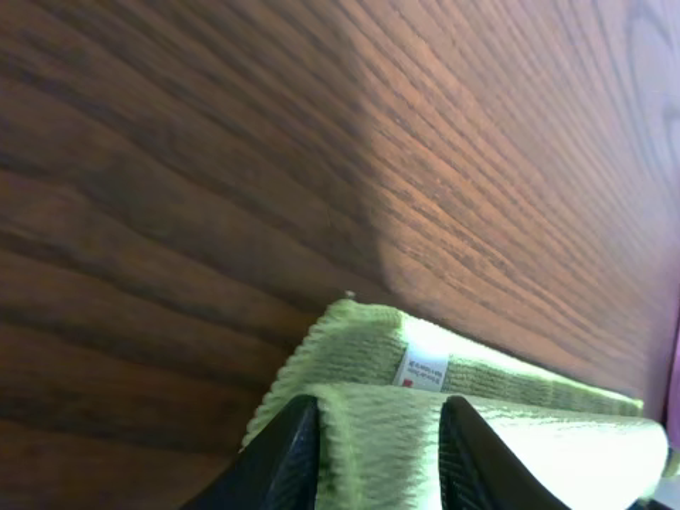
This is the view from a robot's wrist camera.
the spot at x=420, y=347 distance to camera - 12.8 cm
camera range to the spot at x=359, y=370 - 11.2 cm
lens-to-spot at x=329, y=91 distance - 10.2 cm
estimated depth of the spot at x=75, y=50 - 7.0 cm
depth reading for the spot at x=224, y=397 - 9.2 cm
